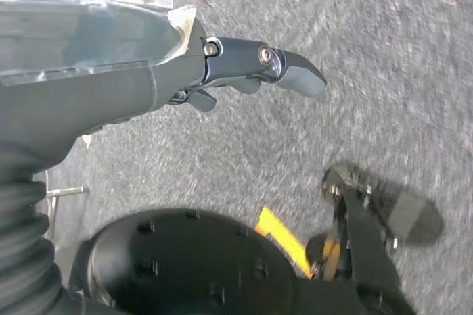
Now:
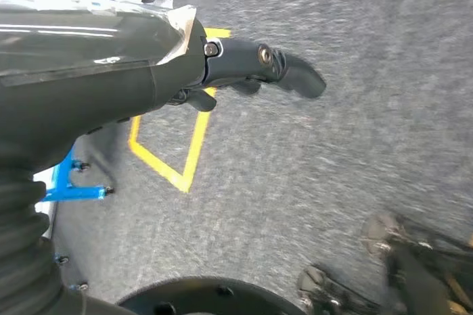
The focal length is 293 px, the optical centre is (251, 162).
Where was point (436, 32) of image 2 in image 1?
out of view
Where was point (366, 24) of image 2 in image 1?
out of view
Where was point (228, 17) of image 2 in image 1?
out of view
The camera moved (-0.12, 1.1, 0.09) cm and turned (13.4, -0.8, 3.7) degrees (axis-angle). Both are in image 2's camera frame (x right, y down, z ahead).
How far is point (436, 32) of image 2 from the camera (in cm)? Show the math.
Match in image 1: out of view, so can't triangulate
Depth by eye ≈ 21.8 cm
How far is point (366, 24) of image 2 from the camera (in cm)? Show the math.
Match in image 1: out of view, so can't triangulate
Depth by eye ≈ 25.2 cm
